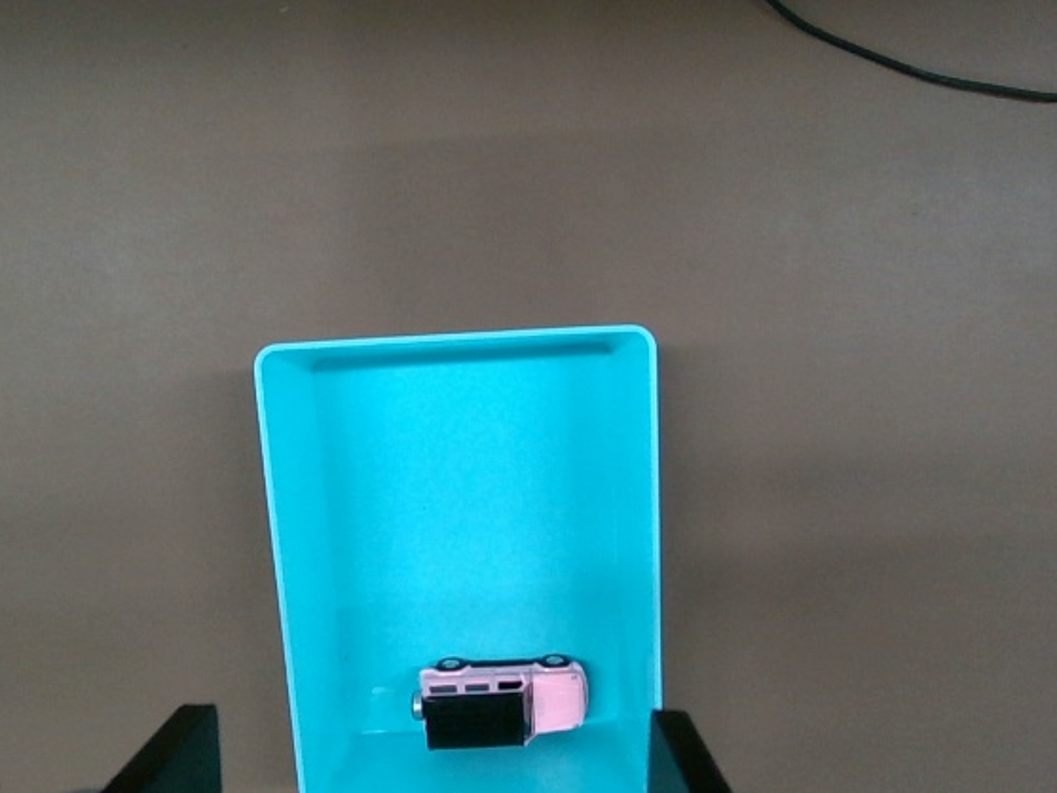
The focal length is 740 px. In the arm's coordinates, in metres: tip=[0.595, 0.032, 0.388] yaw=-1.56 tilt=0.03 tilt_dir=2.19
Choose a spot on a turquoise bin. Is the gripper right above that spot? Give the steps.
Turquoise bin: pixel (460, 482)
Where the gripper would land: (481, 471)
Error right in the image ≈ -0.015 m
Error up in the image ≈ -0.008 m
Image right, in the arm's axes = (cos(yaw), sin(yaw)) = (cos(-1.56), sin(-1.56)) = (0.011, -1.000)
Image up, in the arm's axes = (-sin(yaw), cos(yaw)) = (1.000, 0.011)
Move = error right × image right + error up × image up = -0.015 × (0.011, -1.000) + (-0.008) × (1.000, 0.011) = (-0.008, 0.015) m
New position = tip + move = (0.595, 0.032) + (-0.008, 0.015) = (0.587, 0.047) m
Length of the move = √((-0.008)² + 0.015²) = 0.017 m
Lined up (within 0.02 m)? 0.017 < 0.02, so yes
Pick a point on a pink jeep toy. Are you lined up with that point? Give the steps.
Pink jeep toy: pixel (473, 702)
Where the gripper would land: (481, 471)
Error right in the image ≈ -0.007 m
Error up in the image ≈ -0.159 m
Image right, in the arm's axes = (cos(yaw), sin(yaw)) = (cos(-1.56), sin(-1.56)) = (0.011, -1.000)
Image up, in the arm's axes = (-sin(yaw), cos(yaw)) = (1.000, 0.011)
Move = error right × image right + error up × image up = -0.007 × (0.011, -1.000) + (-0.159) × (1.000, 0.011) = (-0.159, 0.005) m
New position = tip + move = (0.595, 0.032) + (-0.159, 0.005) = (0.436, 0.037) m
Length of the move = √((-0.159)² + 0.005²) = 0.159 m
Lined up (within 0.02 m)? 0.159 ≥ 0.02, so no
